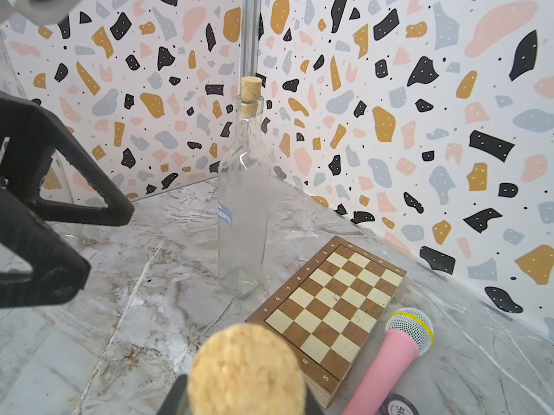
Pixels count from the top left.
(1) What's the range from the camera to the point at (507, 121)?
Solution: It's roughly 45.1 centimetres from the lens.
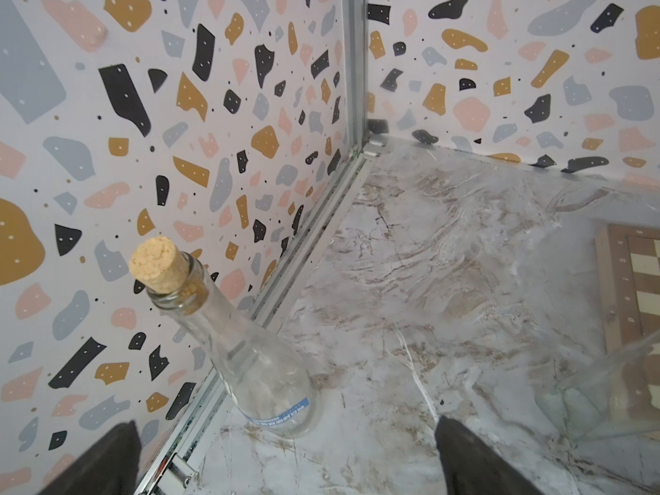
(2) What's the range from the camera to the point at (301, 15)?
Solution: It's roughly 43.4 centimetres from the lens.
